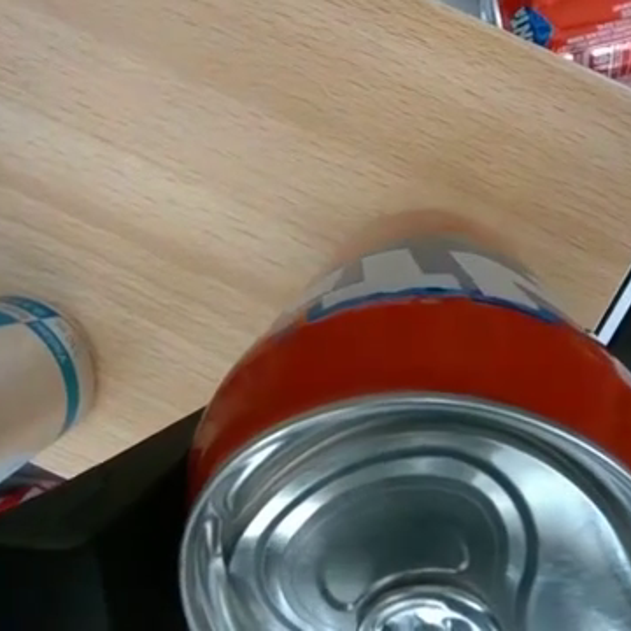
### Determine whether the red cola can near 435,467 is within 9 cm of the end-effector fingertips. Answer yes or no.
Yes.

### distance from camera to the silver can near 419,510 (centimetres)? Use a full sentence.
The depth of the silver can near 419,510 is 6.5 cm.

